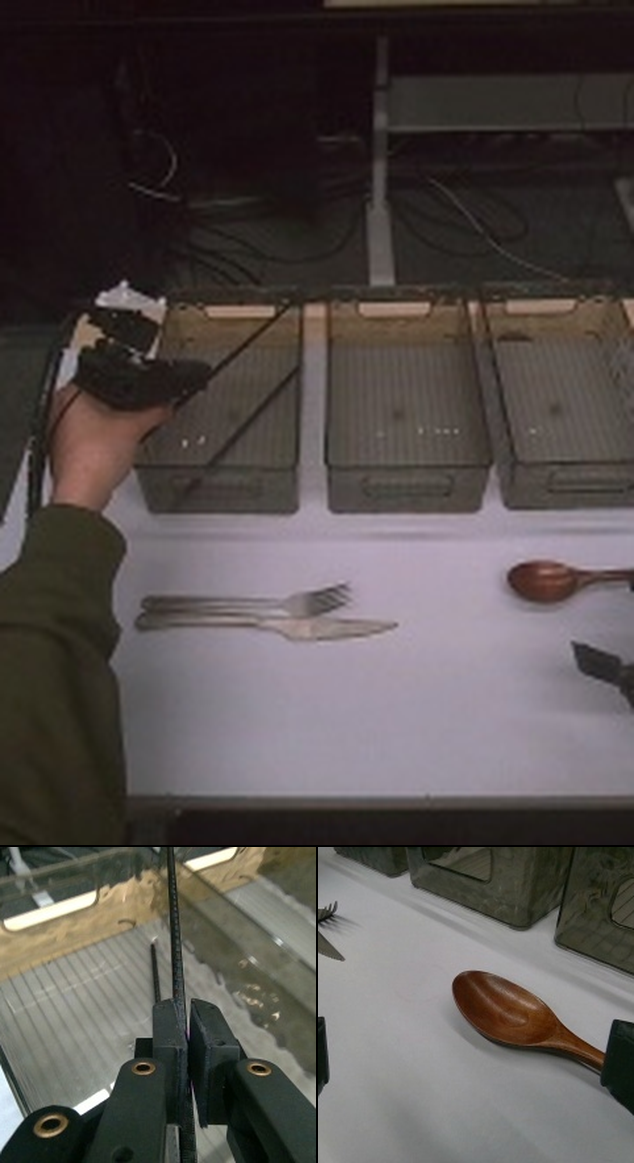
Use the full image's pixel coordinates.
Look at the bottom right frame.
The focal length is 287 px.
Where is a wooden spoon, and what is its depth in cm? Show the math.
Position in the image: (514, 1017)
Opposite edges: (517, 1047), (540, 998)
Apparent size = √((540 − 517)² + (1047 − 998)²) = 54 px
Real size ≈ 3.1 cm
Distance from the camera = focal length × real size ÷ apparent size = 287 × 3.1 ÷ 54 = 16.5 cm
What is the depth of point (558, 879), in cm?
22.5
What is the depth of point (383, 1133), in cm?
13.5
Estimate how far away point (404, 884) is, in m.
0.315
